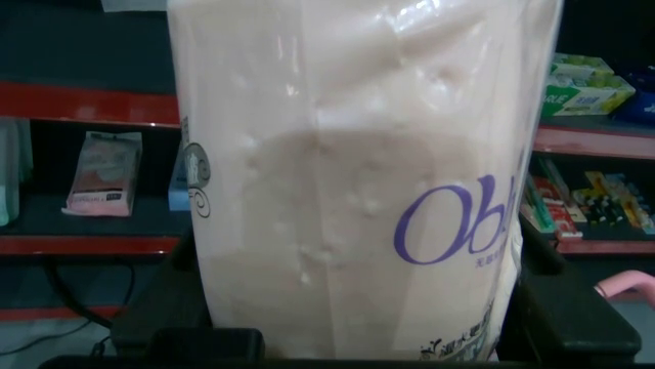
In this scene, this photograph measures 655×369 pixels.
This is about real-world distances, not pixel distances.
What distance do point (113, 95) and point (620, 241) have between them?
4.009 feet

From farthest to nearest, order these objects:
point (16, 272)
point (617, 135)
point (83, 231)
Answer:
point (16, 272) → point (83, 231) → point (617, 135)

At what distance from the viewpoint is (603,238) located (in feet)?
3.00

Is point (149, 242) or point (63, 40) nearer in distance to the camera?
point (63, 40)

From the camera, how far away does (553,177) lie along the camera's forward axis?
1.00 metres

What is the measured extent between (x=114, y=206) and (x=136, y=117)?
1.315ft

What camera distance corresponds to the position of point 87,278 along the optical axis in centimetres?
99.6

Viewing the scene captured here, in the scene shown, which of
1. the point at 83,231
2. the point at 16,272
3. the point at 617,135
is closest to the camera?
the point at 617,135

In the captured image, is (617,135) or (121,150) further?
(121,150)

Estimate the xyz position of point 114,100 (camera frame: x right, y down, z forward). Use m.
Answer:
(-0.241, -0.096, 0.385)

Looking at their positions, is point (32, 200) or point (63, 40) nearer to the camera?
point (63, 40)

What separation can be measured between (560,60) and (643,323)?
1421 mm

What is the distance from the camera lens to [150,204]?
2.466 ft

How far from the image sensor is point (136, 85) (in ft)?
1.27

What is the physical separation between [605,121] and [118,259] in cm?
124.3

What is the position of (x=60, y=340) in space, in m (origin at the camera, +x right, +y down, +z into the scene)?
(-0.779, 0.462, 0.995)

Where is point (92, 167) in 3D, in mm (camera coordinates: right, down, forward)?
(-510, -38, 739)

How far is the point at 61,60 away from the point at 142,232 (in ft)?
1.38

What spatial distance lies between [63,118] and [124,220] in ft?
1.28

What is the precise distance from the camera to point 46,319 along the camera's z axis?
3.274ft

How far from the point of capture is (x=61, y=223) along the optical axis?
69.6 cm

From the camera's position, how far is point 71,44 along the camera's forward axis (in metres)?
0.41

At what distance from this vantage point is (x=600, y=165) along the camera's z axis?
106.0cm
